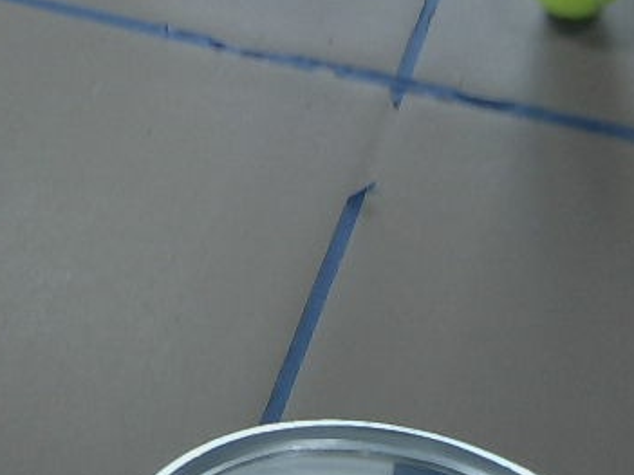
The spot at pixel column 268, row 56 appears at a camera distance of 0.574 meters.
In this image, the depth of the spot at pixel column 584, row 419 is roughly 0.437 meters.
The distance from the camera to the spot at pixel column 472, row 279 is 0.479 meters.
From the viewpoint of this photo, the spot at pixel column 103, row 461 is 0.459 meters away.
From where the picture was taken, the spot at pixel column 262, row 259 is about 0.503 meters away.
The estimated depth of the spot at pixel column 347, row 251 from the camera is 0.497 meters.
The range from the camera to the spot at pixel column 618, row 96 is 0.521 meters.
